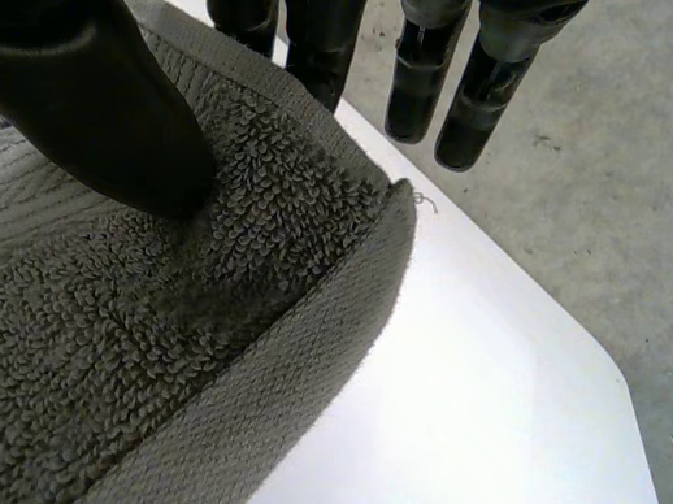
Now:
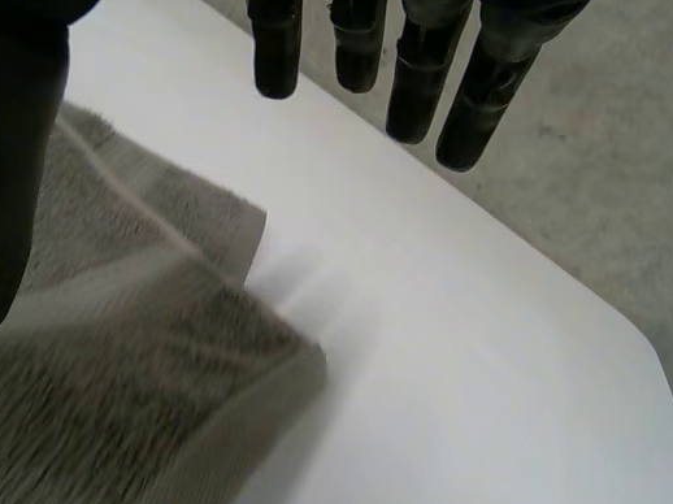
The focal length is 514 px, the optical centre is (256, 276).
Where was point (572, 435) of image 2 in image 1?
[533, 474]
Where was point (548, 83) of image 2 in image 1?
[550, 89]
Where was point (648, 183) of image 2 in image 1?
[641, 207]
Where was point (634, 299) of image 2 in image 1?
[611, 326]
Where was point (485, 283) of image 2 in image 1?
[459, 297]
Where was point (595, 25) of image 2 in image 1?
[607, 30]
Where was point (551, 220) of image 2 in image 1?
[536, 235]
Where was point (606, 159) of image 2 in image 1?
[600, 176]
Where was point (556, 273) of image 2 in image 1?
[535, 291]
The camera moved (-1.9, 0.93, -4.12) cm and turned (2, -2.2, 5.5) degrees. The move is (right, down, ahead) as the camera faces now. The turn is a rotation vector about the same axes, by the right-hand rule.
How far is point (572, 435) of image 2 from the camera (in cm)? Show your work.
In image 1: (533, 474)
Lens distortion: small
Corrected for the turn = (533, 474) rotated by (-2, 2.2, -5.5) degrees = (582, 470)
Shift in y = 470 − 435 = 35 px
Pixels from centre = 470 − 276 = 194 px
Depth = (focal length × move down − pixels from centre × move ahead) / shift = (514 × 0.93 − 194 × (-4.12)) / 35 = (478.02 − (-799.28)) / 35 = 1277.3 / 35 = 36.5 cm
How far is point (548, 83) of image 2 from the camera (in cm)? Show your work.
In image 1: (550, 89)
Lens distortion: small
Corrected for the turn = (550, 89) rotated by (-2, 2.2, -5.5) degrees = (554, 77)
Shift in x = 554 − 548 = 6 px, too small to triangulate
Depth by eye ≈ 54.3 cm
